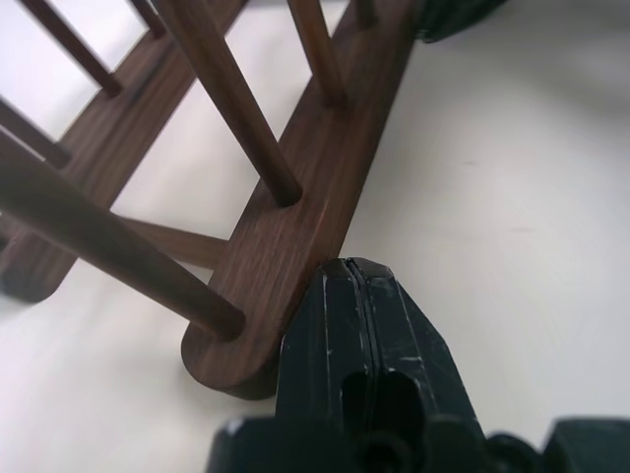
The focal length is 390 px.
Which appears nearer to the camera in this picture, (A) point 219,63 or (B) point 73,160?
(A) point 219,63

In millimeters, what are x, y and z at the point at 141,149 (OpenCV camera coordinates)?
(-80, -41, 178)

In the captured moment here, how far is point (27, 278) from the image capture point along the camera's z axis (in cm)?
13.9

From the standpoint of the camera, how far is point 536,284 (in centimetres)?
9.8

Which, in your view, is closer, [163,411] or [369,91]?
[163,411]

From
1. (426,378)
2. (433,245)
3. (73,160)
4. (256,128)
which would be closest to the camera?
(426,378)

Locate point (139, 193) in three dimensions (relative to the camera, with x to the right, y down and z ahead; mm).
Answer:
(-75, -19, 164)

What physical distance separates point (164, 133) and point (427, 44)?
4.81 inches

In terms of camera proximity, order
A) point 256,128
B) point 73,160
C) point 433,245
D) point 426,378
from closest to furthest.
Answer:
point 426,378 < point 256,128 < point 433,245 < point 73,160

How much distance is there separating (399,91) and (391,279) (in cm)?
9.3

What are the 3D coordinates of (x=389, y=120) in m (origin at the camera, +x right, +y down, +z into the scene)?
(0.027, -0.043, 0.140)

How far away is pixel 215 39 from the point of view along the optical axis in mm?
78

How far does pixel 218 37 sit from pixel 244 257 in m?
0.052

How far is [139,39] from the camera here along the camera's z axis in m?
0.208

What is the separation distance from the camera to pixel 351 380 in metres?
0.061

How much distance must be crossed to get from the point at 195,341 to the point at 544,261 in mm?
91

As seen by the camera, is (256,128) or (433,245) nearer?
(256,128)

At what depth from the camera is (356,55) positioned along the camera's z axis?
0.141 meters

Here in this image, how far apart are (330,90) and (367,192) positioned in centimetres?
3.4

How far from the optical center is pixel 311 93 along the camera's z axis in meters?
0.129

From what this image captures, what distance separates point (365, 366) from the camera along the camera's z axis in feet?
0.202

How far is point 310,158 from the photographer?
0.115 metres

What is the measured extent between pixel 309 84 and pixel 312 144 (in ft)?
0.086
